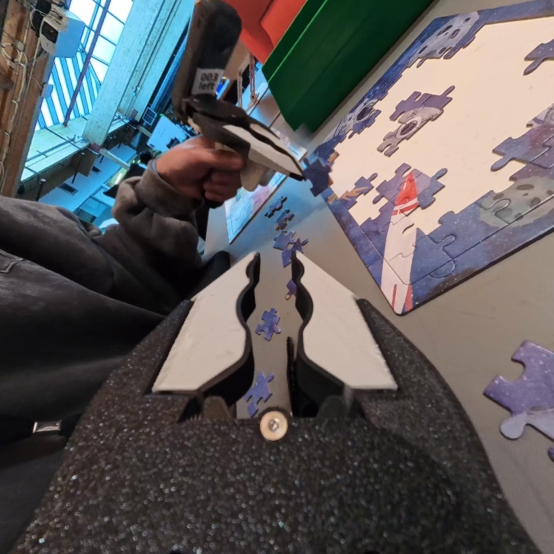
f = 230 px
Measured from the camera, the spot at pixel <395, 48> is 31.7 cm away.
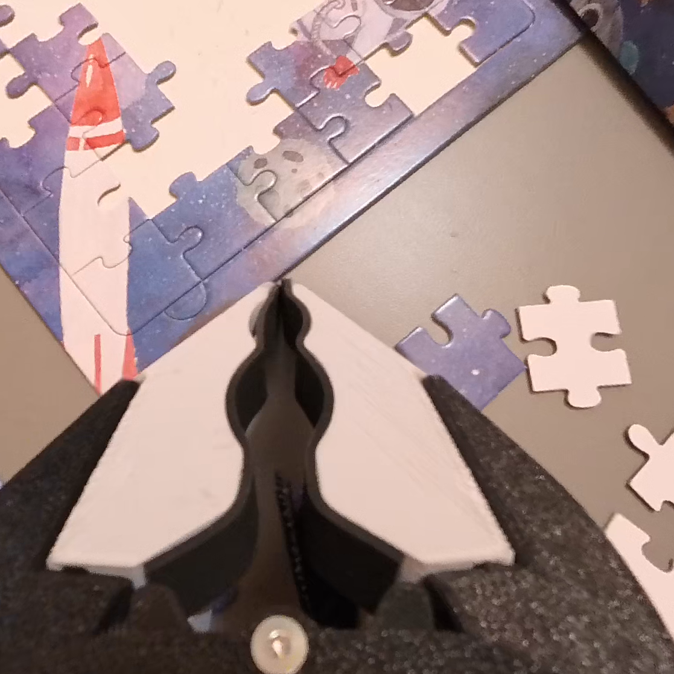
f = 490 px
Measured from the camera, the spot at pixel <664, 522> is 15.8 cm away.
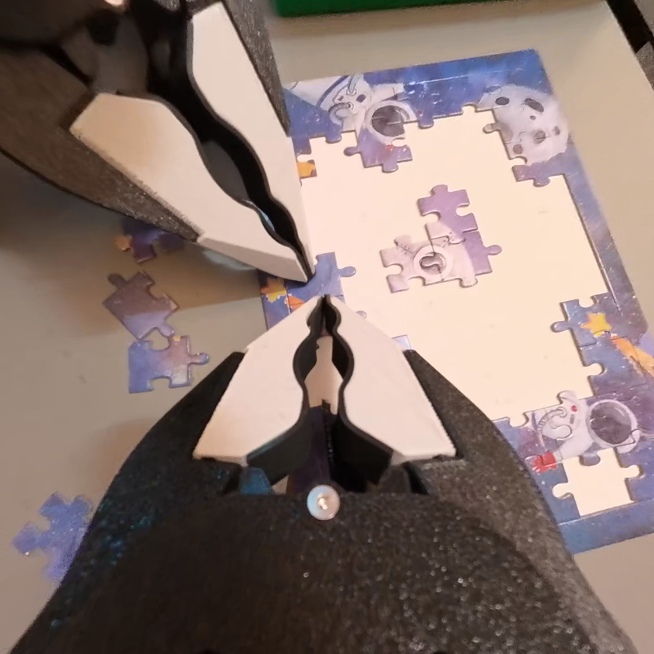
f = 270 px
Measured from the camera, the spot at pixel <651, 139> is 18.4 cm away.
